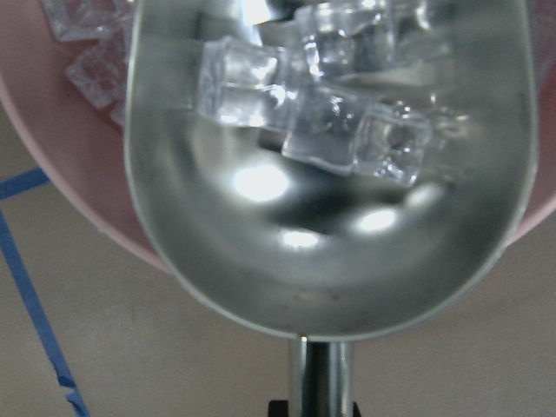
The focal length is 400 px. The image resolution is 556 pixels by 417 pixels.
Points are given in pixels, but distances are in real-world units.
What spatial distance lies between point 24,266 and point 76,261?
3.3 cm

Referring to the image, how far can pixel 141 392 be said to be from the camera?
0.802 ft

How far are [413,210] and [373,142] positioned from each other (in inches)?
0.93

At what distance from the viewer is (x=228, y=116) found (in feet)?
0.413

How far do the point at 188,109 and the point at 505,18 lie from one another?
9.5 cm

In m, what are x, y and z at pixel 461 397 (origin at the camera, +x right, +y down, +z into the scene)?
(0.104, 0.108, 0.227)

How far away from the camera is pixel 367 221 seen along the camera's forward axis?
12.4cm

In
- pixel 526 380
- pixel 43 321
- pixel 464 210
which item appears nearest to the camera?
pixel 464 210

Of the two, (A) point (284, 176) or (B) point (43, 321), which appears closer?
(A) point (284, 176)

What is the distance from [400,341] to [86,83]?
20.1 cm

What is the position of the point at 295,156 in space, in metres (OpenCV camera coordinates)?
(0.005, -0.016, 0.127)

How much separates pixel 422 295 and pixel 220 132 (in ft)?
0.252

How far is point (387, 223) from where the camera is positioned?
12.2 centimetres

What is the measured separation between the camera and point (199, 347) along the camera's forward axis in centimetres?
23.6

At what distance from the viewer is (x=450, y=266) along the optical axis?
109 millimetres

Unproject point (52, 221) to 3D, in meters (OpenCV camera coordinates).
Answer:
(-0.131, 0.008, 0.232)

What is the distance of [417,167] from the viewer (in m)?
0.121

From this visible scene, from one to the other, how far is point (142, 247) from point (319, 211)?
0.058 m

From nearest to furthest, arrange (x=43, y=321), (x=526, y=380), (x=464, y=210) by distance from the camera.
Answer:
(x=464, y=210)
(x=526, y=380)
(x=43, y=321)

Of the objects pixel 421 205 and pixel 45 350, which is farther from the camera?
pixel 45 350

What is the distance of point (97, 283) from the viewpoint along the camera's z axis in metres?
0.236

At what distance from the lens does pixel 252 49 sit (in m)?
0.126
